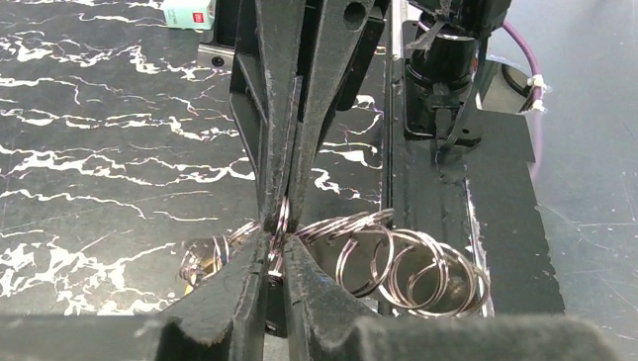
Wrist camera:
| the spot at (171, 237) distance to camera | 32.6 cm. |
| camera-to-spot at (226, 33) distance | 19.4 cm. |
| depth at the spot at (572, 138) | 42.1 cm. |
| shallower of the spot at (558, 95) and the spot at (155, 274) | The spot at (155, 274). |
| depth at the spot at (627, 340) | 29.5 cm. |
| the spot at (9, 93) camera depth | 43.1 cm. |
